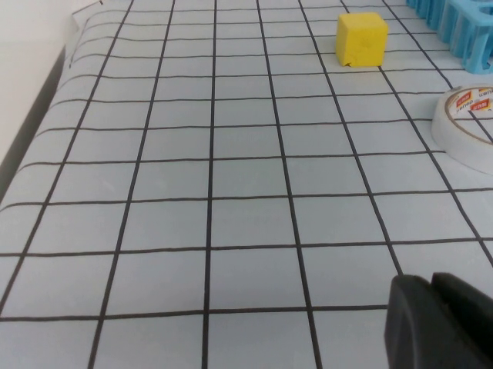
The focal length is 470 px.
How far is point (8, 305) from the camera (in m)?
0.229
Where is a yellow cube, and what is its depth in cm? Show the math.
Pixel: (362, 31)
Edge pixels: (336, 39), (386, 39)
Span in pixels = 386 - 336 = 50 px
Real span ~ 4.6 cm
Depth = focal length * real span / span in pixels = 470 * 4.6 / 50 = 43.2 cm
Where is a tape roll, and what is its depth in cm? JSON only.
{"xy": [463, 134], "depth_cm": 30.8}
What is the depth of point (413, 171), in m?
0.308
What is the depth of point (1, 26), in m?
0.634
